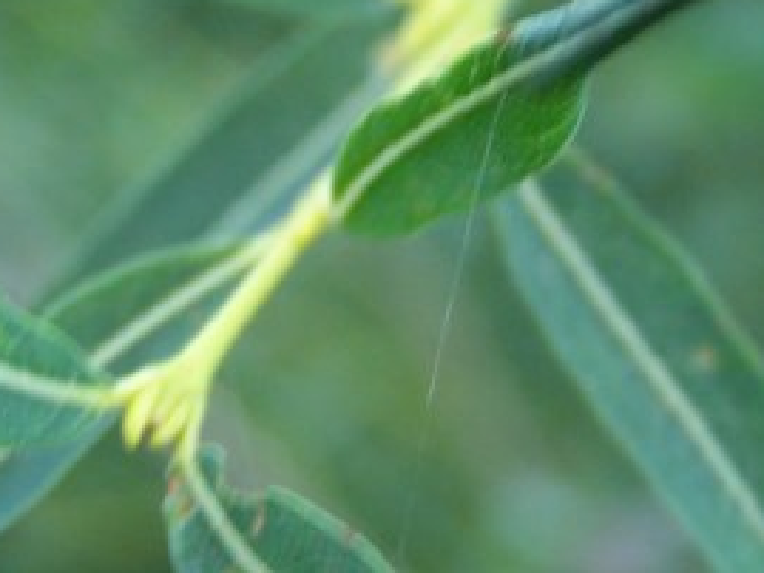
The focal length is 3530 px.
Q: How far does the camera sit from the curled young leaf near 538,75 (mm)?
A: 216 millimeters
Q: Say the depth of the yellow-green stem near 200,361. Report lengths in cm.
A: 24.2 centimeters
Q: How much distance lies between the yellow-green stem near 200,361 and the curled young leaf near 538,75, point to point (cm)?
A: 3.7 centimeters
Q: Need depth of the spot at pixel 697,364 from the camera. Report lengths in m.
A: 0.274 meters
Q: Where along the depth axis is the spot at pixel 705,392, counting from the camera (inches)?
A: 10.7 inches
